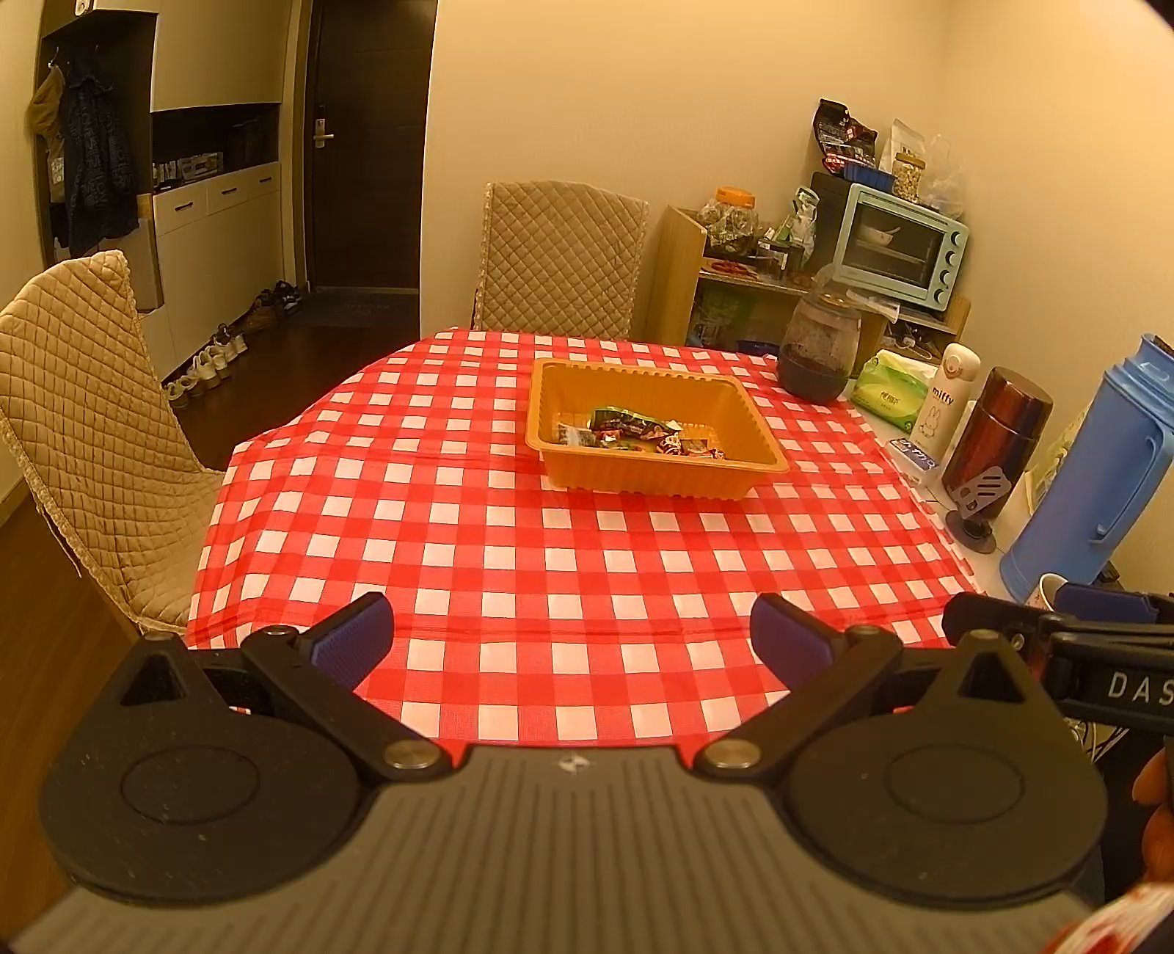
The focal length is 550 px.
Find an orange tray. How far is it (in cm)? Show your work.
Position in the image: (763, 434)
Opposite edges: (526, 421), (779, 443)
Apparent size = sqrt((779 - 526)**2 + (443 - 421)**2) = 254 px
True size ~ 28.6 cm
Distance = focal length * true size / apparent size = 550 * 28.6 / 254 = 61.9 cm
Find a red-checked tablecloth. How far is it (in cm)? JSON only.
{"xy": [513, 529], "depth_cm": 53.3}
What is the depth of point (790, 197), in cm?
152.2
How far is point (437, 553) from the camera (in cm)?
49.5
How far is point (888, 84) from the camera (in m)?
1.27
